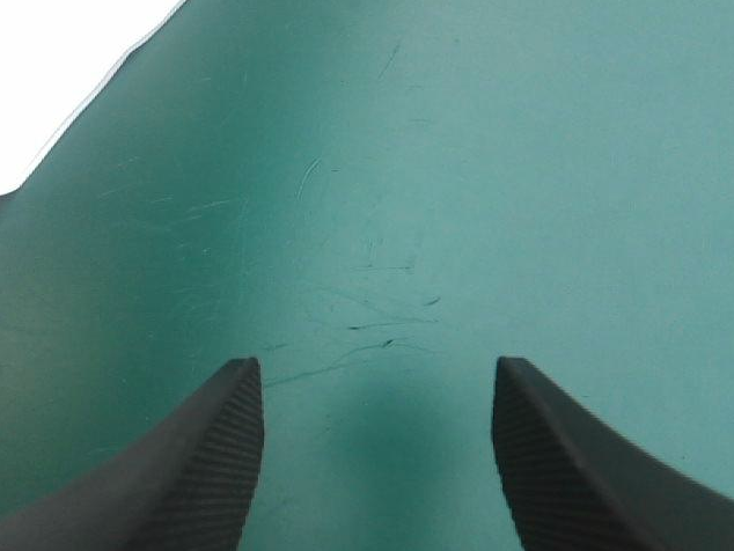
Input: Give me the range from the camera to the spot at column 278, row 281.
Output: 308 millimeters
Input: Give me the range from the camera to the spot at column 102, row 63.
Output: 336 millimeters
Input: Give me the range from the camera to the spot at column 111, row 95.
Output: 332 millimeters
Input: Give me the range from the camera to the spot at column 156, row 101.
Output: 330 millimeters
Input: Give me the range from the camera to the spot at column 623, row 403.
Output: 292 millimeters
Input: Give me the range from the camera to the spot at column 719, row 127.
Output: 317 millimeters
